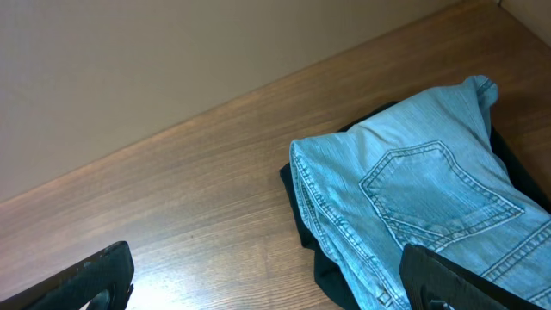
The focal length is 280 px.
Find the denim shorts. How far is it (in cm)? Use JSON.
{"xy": [413, 198], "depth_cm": 31.5}
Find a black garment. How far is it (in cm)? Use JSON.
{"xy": [331, 267], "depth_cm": 31.8}
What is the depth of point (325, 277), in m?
0.32
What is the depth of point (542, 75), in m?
0.39
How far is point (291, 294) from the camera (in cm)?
36.6
